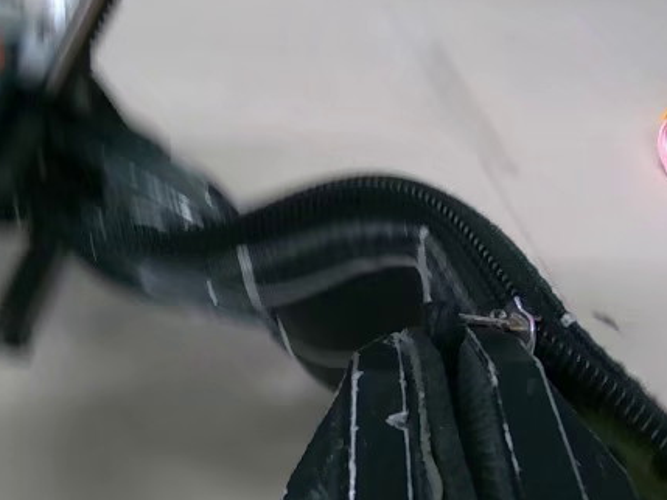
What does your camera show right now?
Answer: A dark fabric item with pale stripes and an open black zipper lies on a light surface, with dark gripper fingers at the bottom and part of the view blurred.
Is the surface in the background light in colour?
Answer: Yes, the background surface is light.
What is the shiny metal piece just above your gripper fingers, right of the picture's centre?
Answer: A zipper slider with its pull
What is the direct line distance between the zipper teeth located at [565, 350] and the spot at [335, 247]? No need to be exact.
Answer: approximately 2 in
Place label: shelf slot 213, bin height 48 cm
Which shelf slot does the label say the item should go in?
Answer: The label says shelf slot 213.
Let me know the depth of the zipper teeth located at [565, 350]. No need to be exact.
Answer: approximately 3 in
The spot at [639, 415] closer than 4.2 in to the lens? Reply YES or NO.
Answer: YES
